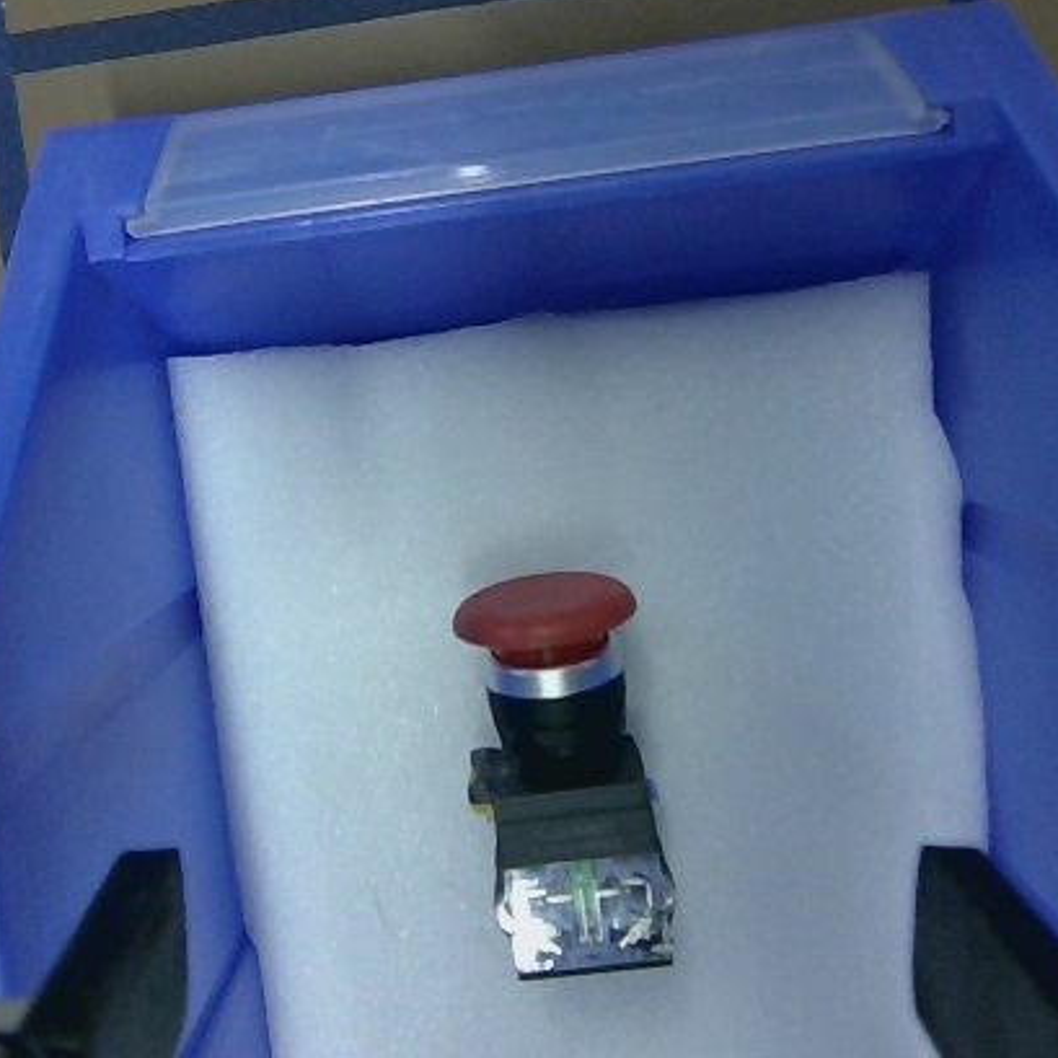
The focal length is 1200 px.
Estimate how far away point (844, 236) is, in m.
0.249
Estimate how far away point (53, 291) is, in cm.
22.1
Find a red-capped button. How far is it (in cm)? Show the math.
Pixel: (549, 619)
Endpoints: (453, 620), (627, 620)
Size in the image = 627 - 453 = 174 px
Actual size ≈ 3.5 cm
Depth = focal length × actual size / size in the image = 1200 × 3.5 / 174 = 24.1 cm
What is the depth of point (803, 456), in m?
0.266
